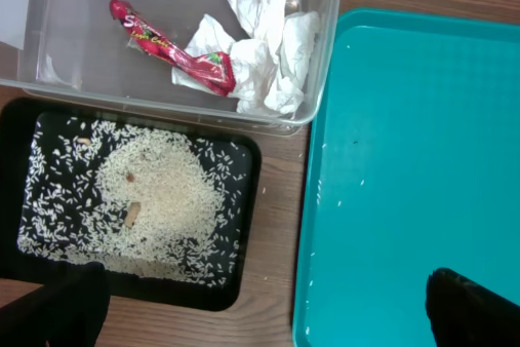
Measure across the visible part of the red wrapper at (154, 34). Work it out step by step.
True size: about 13.4 cm
Edge pixels: (110, 8), (235, 81)
Size in the image = sqrt((235 - 110)^2 + (81 - 8)^2) = 145 px
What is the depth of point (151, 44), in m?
0.33
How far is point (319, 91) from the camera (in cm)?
28.5
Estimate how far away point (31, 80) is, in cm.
36.0
